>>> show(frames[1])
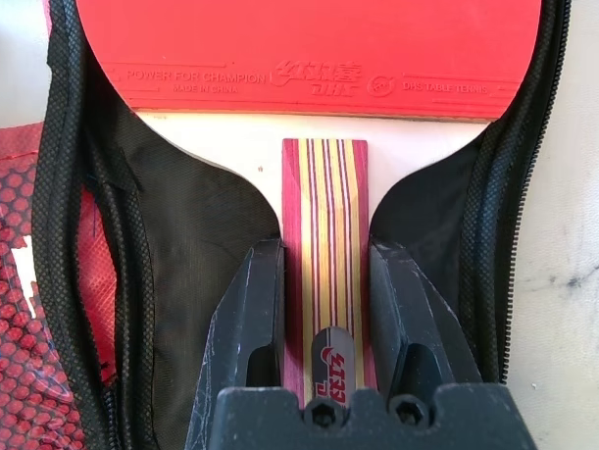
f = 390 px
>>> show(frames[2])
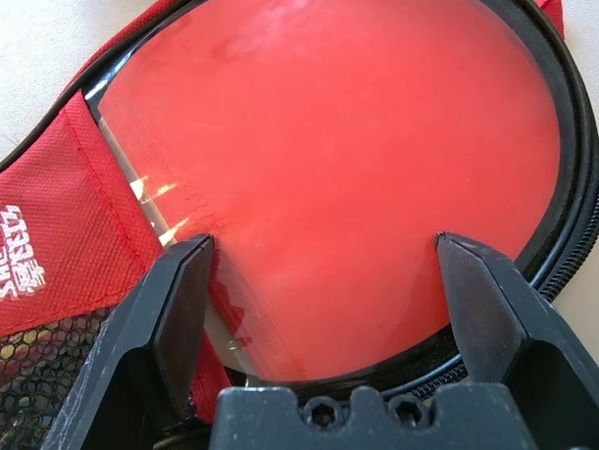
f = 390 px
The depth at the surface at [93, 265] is 11.4 centimeters.
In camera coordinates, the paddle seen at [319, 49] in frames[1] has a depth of 10.6 centimeters.
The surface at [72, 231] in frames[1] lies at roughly 11.6 centimeters from the camera.
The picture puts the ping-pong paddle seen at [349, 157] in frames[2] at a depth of 12.7 centimeters.
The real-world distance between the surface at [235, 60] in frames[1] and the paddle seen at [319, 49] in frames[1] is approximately 2.3 centimeters.
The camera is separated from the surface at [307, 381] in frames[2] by 11.0 centimeters.
